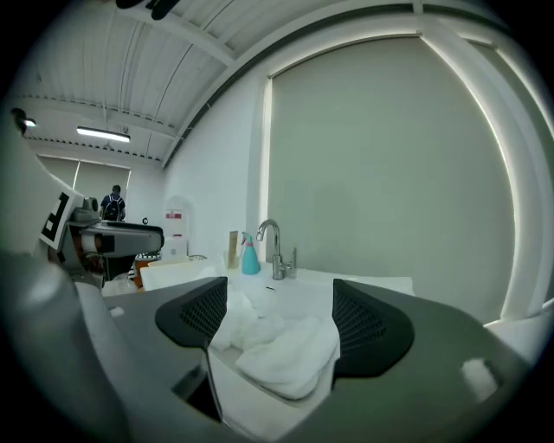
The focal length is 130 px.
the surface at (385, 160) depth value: 0.476 m
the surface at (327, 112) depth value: 0.640 m
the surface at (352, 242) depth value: 0.548 m
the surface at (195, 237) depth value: 1.157 m
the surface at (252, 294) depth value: 0.451 m
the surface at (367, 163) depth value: 0.525 m
